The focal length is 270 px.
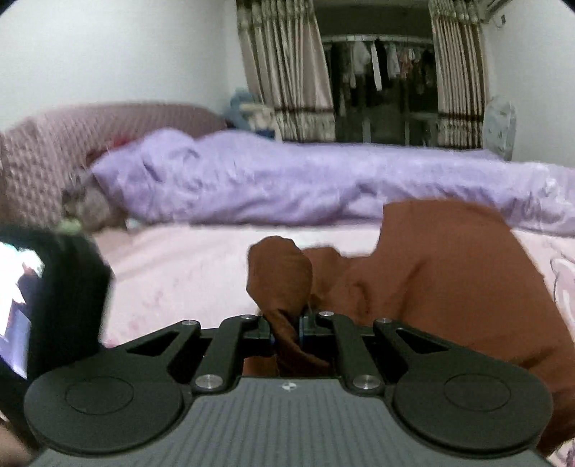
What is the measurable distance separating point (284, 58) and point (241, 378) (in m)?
2.648

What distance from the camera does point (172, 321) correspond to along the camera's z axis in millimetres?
315

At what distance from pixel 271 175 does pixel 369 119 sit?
2.713 meters

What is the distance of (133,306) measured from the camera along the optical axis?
1.126 feet

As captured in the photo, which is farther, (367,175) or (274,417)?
(367,175)

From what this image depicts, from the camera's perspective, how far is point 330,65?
255.2cm

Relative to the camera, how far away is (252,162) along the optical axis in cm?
86.8

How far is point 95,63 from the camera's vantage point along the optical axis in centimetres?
100.9

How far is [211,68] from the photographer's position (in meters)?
2.126

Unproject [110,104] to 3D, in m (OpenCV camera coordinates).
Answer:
(-0.983, -0.743, 1.065)

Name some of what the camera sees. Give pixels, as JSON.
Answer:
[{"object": "lit screen", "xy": [22, 304]}, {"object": "brown garment", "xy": [441, 287]}]

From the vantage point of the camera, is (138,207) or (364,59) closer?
(138,207)

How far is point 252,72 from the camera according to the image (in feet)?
7.686

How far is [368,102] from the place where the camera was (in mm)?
2757

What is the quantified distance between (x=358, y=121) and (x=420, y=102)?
80.6 cm

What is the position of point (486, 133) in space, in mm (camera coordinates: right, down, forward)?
(1747, -970, 1806)

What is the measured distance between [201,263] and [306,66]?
7.544ft

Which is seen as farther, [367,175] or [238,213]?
[367,175]
